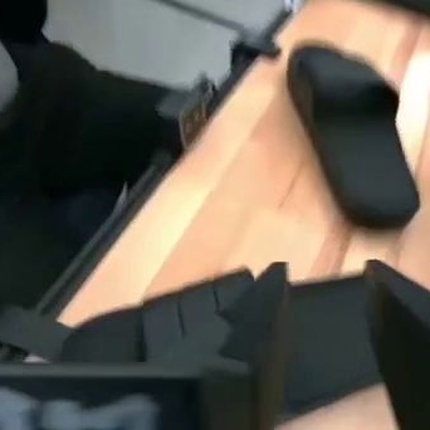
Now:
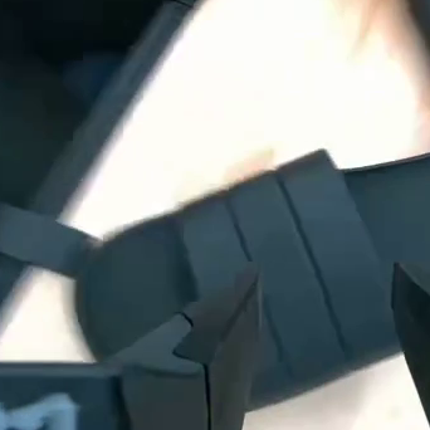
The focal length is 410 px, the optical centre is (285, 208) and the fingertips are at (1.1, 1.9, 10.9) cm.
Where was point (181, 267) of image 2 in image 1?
[138, 344]
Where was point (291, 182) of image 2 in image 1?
[221, 288]
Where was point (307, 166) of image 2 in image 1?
[233, 278]
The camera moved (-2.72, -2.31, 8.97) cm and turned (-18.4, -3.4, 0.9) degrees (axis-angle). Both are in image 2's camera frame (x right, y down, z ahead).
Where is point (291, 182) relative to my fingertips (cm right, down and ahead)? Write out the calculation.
Match in image 1: (221, 288)
Lens distortion: small
Corrected for the turn = (221, 288) rotated by (18.4, 3.4, -0.9) degrees = (247, 156)
Parallax in x = 247 − 291 = -44 px
Pixels from centre = 247 − 285 = -38 px
Depth = (focal length × move right − pixels from centre × move ahead) / parallax = (410 × (-2.72) − (-38) × 8.97) / (-44) = (-1115.2 − (-340.86)) / (-44) = -774.34 / (-44) = 17.6 cm
Right of the camera = (x − centre x) × depth / focal length = (291 − 285) × 17.6 / 410 = 0.3 cm
Down from the camera = (y − centre y) × depth / focal length = (182 − 208) × 17.6 / 410 = -1.1 cm
From the fingertips = (right, down, depth) − fingertips = (0.3, -1.1, 17.6) − (1.1, 1.9, 10.9) = (-0.8, -3.0, 6.7) cm
Is that point where the fingertips would close? no
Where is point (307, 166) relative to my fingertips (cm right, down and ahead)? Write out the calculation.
Match in image 1: (233, 278)
Lens distortion: small
Corrected for the turn = (233, 278) rotated by (18.4, 3.4, -0.9) degrees = (258, 146)
Parallax in x = 258 − 307 = -49 px
Pixels from centre = 258 − 285 = -27 px
Depth = (focal length × move right − pixels from centre × move ahead) / parallax = (410 × (-2.72) − (-27) × 8.97) / (-49) = (-1115.2 − (-242.19)) / (-49) = -873.01 / (-49) = 17.8 cm
Right of the camera = (x − centre x) × depth / focal length = (307 − 285) × 17.8 / 410 = 1.0 cm
Down from the camera = (y − centre y) × depth / focal length = (166 − 208) × 17.8 / 410 = -1.8 cm
From the fingertips = (right, down, depth) − fingertips = (1.0, -1.8, 17.8) − (1.1, 1.9, 10.9) = (-0.1, -3.7, 6.9) cm
Is that point where the fingertips would close? no
